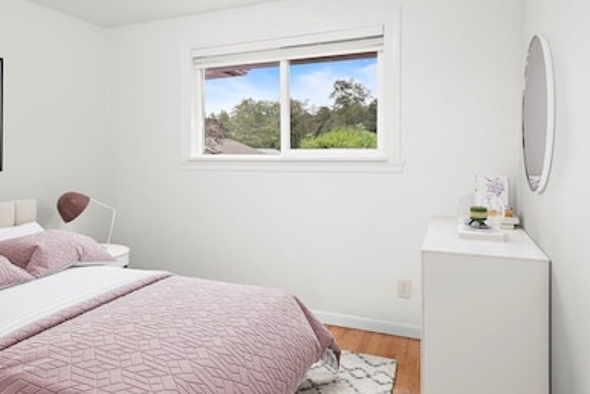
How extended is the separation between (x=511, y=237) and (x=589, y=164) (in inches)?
41.3

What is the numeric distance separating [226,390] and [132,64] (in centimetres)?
325

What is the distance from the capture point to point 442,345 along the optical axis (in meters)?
2.26

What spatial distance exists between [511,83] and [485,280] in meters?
1.56

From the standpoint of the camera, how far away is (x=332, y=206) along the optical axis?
3.65m

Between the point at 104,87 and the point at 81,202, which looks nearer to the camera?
the point at 81,202

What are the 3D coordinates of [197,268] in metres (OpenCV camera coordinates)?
(-0.82, 0.60, 4.04)

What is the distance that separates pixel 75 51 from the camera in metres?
3.81

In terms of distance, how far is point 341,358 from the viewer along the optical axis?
3166 millimetres

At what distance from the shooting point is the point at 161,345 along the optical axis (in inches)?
73.5

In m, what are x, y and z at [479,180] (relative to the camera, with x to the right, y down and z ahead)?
(1.08, -0.10, 3.15)

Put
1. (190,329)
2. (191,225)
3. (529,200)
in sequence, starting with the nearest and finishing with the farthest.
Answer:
(190,329) < (529,200) < (191,225)

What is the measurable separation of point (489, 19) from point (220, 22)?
1.91 meters

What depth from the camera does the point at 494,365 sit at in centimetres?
221

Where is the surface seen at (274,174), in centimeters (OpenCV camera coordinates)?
(-17, -17, 378)

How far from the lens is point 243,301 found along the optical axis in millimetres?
2448

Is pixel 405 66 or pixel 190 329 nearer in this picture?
pixel 190 329

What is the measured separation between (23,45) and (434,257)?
313 centimetres

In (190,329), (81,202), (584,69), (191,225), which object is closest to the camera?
(584,69)

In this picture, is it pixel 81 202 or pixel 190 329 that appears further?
pixel 81 202

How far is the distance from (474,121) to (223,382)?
2.38m

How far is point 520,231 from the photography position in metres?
2.86

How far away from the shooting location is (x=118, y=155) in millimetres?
4242
